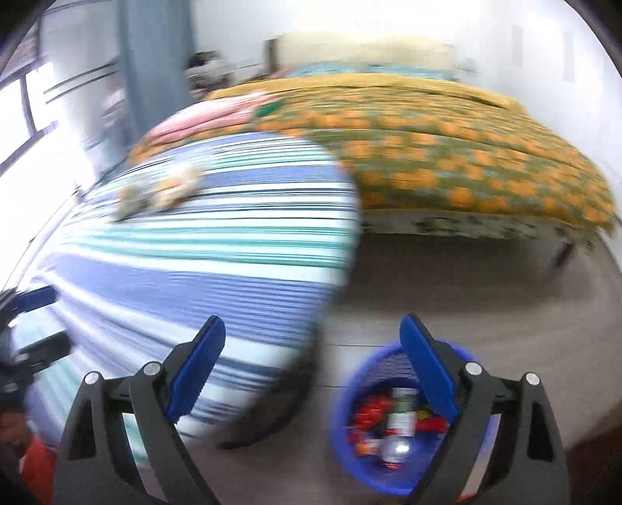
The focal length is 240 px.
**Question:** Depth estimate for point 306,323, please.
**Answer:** 16.0 cm

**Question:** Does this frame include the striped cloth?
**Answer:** yes

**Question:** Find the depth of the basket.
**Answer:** 29.0 cm

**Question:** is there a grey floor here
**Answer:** yes

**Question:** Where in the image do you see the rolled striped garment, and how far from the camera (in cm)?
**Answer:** I can't see the rolled striped garment here.

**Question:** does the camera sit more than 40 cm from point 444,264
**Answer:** yes

